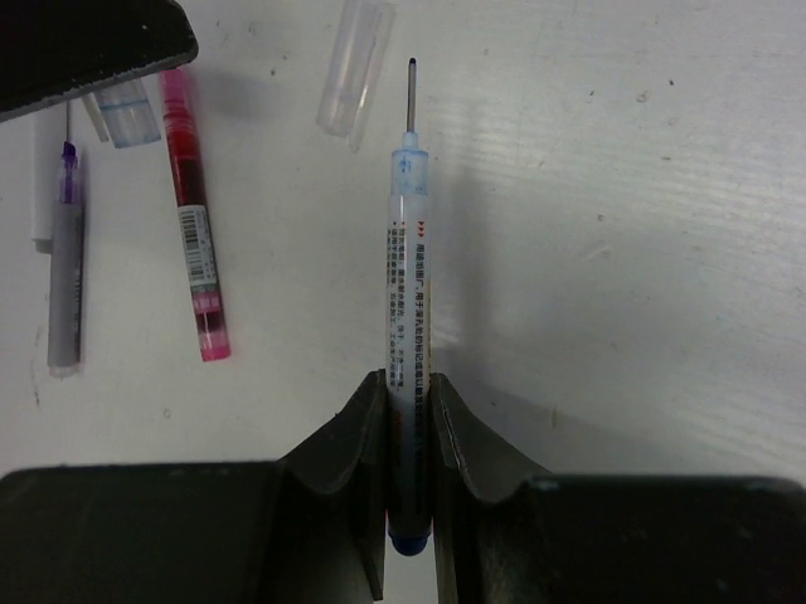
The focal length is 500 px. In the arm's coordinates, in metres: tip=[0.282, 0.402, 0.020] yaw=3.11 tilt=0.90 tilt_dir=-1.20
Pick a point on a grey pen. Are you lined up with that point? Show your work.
Grey pen: pixel (68, 213)
Going straight down, the gripper lands at: (418, 365)
Offset right in the picture ≈ -0.162 m
Offset up in the picture ≈ 0.056 m
Picture right, in the arm's axes = (cos(yaw), sin(yaw)) = (cos(3.11), sin(3.11)) = (-1.000, 0.032)
Picture up, in the arm's axes = (-sin(yaw), cos(yaw)) = (-0.032, -1.000)
Move = offset right × picture right + offset up × picture up = -0.162 × (-1.000, 0.032) + 0.056 × (-0.032, -1.000) = (0.160, -0.061) m
Target = tip + move = (0.282, 0.402) + (0.160, -0.061) = (0.442, 0.341) m
Length of the move = √(0.160² + (-0.061)²) = 0.171 m
Lined up (within 0.02 m)? 0.171 ≥ 0.02, so no
